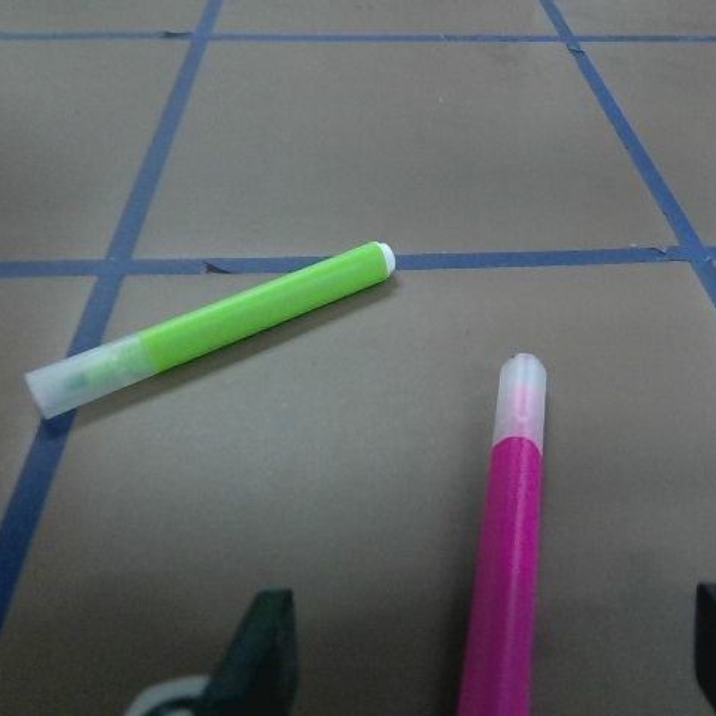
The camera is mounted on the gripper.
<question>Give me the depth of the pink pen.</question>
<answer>6.2 in from the camera.</answer>
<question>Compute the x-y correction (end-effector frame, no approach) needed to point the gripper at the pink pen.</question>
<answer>0.0 in right and 0.7 in down.</answer>
